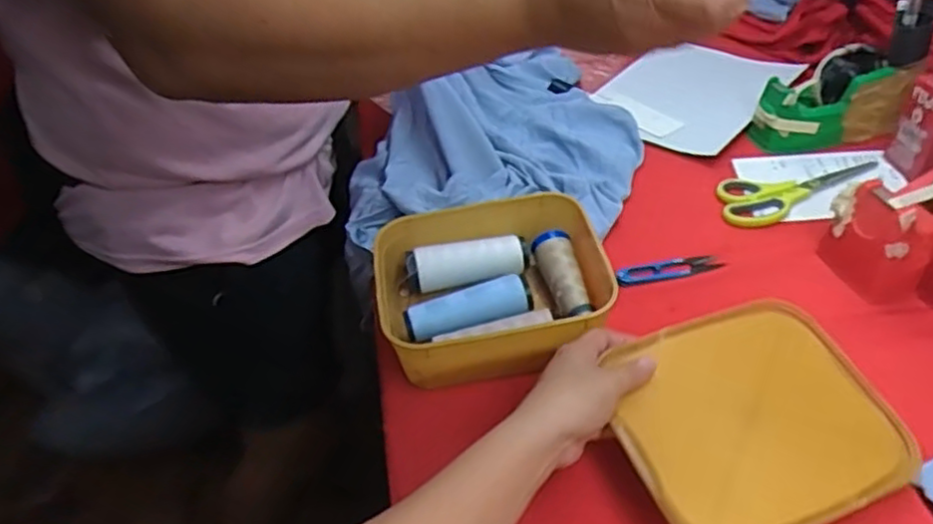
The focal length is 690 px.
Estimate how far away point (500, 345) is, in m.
0.588
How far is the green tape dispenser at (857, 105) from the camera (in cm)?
77.4
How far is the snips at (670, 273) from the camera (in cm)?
66.3
